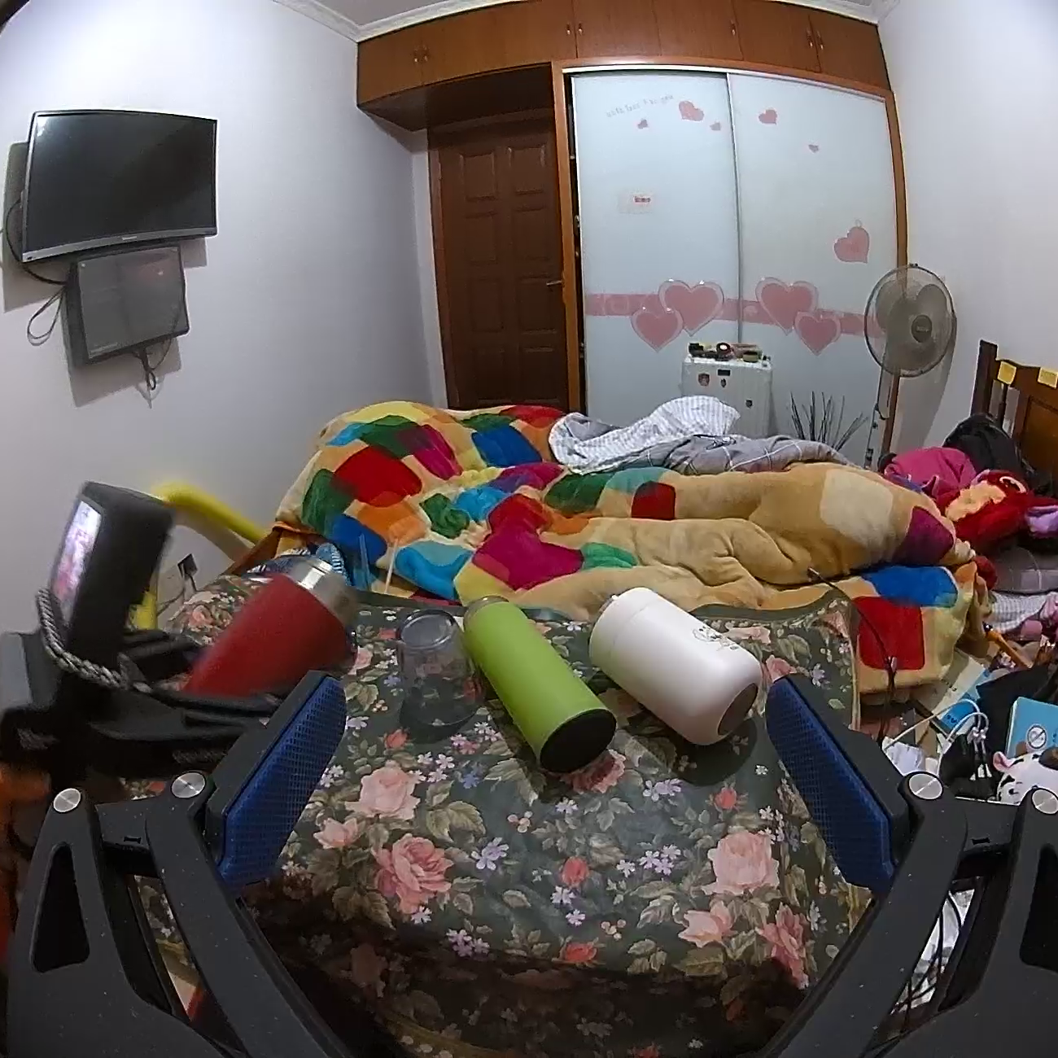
### For the floral cloth at pixel 535,880 to reach the location of the white flask at pixel 673,675, what distances along the camera's left/right, up/down and forward/back are needed?
A) 10.0 centimeters to the right / 12.9 centimeters up / 7.0 centimeters forward
B) 10.0 centimeters to the left / 12.9 centimeters up / 7.0 centimeters forward
C) 10.0 centimeters to the left / 12.9 centimeters down / 7.0 centimeters forward
D) 10.0 centimeters to the right / 12.9 centimeters down / 7.0 centimeters forward
A)

### Hey, how would you shift the white flask at pixel 673,675 so it ends up where the green flask at pixel 535,684 is? Use the camera's left/right, up/down and forward/back.
A) 10.2 centimeters to the right / 1.0 centimeters down / 2.1 centimeters forward
B) 10.2 centimeters to the left / 1.0 centimeters down / 2.1 centimeters forward
B)

### is the white flask at pixel 673,675 too wide for a gripper opening of 6 centimeters?
A) Yes
B) No
A)

